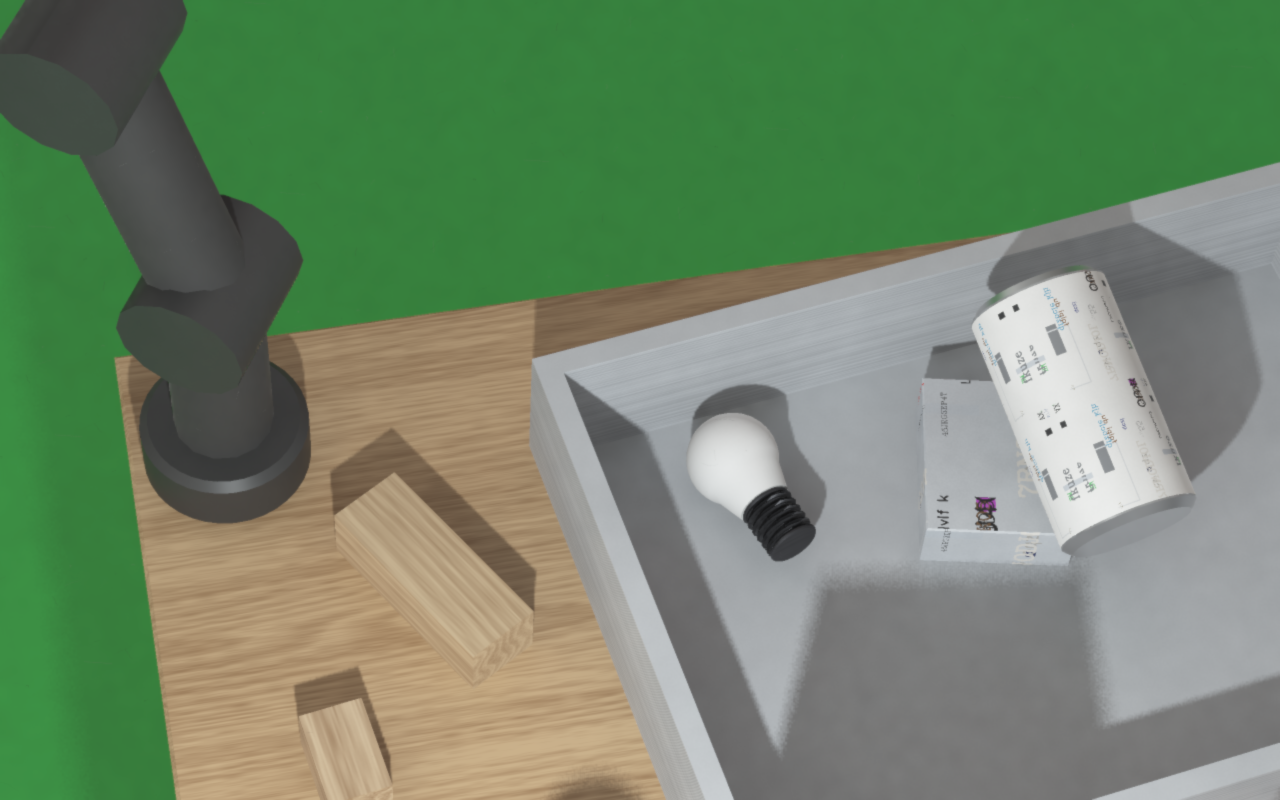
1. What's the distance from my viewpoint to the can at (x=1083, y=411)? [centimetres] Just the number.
154
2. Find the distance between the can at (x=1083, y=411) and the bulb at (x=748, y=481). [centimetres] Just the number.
16
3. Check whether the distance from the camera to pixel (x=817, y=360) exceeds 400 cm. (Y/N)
N
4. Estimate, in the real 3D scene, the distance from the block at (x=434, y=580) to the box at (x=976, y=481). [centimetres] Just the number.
26
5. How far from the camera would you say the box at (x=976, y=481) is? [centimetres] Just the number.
159
